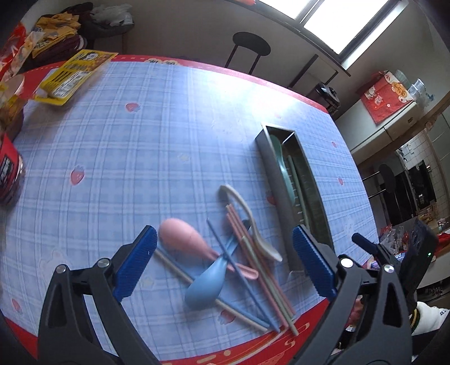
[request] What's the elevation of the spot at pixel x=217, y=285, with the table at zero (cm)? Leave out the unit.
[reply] 2.9
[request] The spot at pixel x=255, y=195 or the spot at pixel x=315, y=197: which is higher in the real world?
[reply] spot at pixel x=315, y=197
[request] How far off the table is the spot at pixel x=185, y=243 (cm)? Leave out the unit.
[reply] 1.7
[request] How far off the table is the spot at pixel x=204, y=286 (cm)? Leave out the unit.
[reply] 3.0
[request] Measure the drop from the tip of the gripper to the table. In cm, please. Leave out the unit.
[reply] 10.7
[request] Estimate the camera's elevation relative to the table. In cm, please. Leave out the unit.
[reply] 22.9
